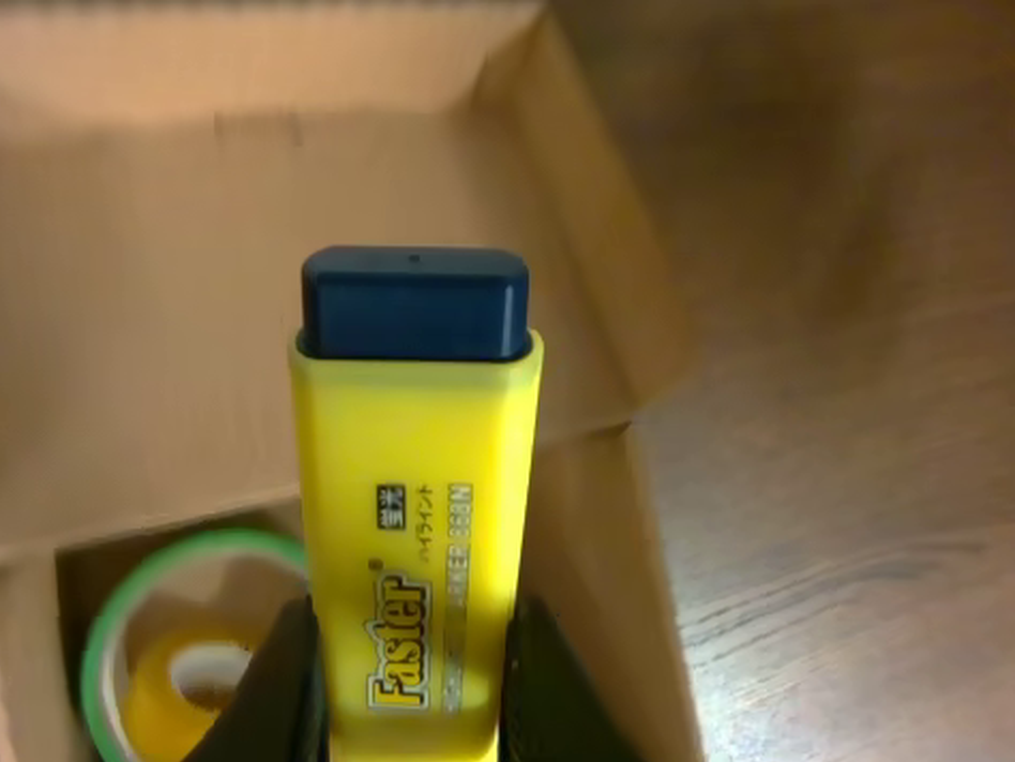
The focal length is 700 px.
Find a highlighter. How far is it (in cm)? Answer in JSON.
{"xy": [416, 352], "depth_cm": 7.0}
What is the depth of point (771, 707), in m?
0.34
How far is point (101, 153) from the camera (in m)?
0.22
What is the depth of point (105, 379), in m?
0.19
